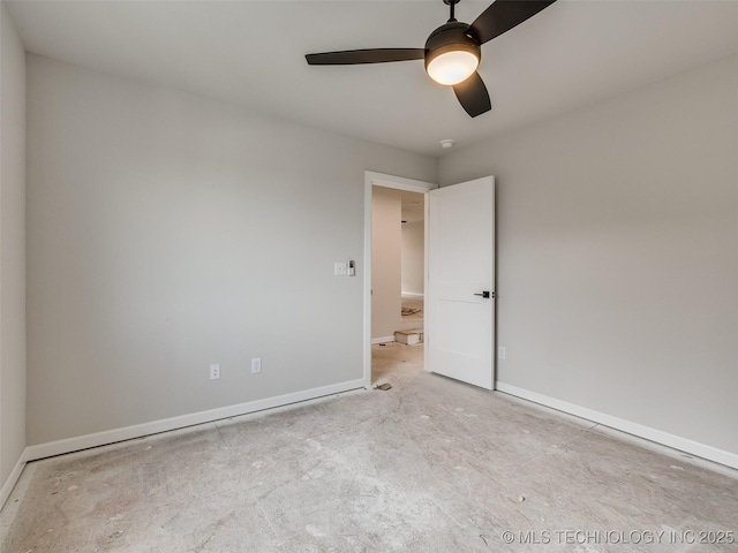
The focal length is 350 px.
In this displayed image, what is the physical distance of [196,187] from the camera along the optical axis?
8.59ft

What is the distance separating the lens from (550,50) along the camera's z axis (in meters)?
2.06

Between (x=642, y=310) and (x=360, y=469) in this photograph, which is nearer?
(x=360, y=469)

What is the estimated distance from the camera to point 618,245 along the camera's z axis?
8.44 ft

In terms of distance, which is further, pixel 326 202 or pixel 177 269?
pixel 326 202

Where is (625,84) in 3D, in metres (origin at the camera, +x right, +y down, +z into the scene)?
(1.77, -1.33, 2.43)

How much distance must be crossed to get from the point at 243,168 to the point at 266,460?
2137mm

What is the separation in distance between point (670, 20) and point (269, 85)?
7.71 feet

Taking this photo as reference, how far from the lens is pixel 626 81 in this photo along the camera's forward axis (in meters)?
2.38

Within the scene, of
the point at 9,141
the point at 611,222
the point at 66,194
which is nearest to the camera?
the point at 9,141

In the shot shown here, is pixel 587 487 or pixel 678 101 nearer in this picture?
pixel 587 487

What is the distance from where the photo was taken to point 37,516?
1.67 m

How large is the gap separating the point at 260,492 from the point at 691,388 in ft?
8.89

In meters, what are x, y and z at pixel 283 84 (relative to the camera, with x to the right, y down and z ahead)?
(-0.60, -1.34, 2.46)

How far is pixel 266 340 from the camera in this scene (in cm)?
293

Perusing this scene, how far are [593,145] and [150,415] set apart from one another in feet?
12.6

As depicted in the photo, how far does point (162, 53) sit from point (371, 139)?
6.13 ft

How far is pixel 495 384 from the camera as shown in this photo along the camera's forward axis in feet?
11.2

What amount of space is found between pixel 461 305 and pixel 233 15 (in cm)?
297

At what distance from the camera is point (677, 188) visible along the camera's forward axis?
2.30 meters

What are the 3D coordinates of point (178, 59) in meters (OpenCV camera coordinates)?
(-1.18, -1.34, 2.17)

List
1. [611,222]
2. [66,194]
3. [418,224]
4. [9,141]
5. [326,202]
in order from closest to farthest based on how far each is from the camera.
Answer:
[9,141] < [66,194] < [611,222] < [326,202] < [418,224]

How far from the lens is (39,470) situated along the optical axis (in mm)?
2037
